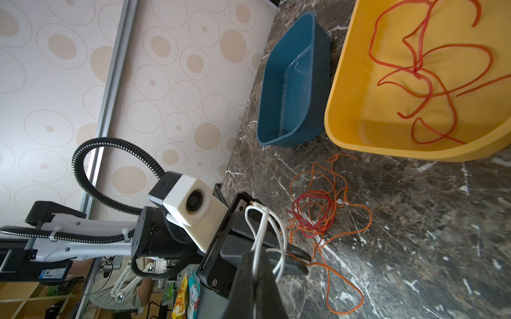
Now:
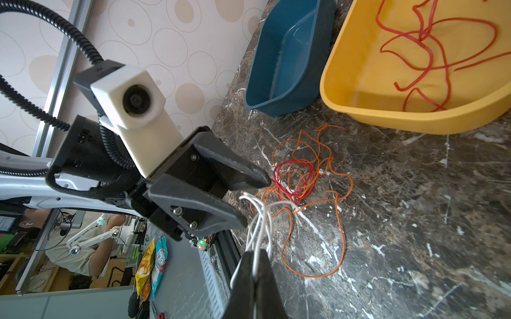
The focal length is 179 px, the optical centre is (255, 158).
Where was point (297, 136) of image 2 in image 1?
[311, 166]
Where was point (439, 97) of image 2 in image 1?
[446, 124]
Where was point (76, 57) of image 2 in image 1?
[111, 123]
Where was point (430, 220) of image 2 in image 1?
[461, 253]
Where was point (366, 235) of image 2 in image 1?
[396, 270]
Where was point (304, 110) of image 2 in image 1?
[314, 140]
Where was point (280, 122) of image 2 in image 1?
[293, 153]
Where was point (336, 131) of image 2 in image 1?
[349, 160]
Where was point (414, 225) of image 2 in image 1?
[445, 258]
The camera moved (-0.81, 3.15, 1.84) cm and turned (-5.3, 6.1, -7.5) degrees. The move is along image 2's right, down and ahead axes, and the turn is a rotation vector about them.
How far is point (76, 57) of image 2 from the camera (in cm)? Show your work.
In image 1: (111, 123)
Lens distortion: small, but non-square pixels can throw off triangulation
Depth by eye ~ 48.7 cm
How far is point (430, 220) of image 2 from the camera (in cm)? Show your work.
In image 1: (461, 253)
Lens distortion: small, but non-square pixels can throw off triangulation
Depth by eye ~ 16.7 cm
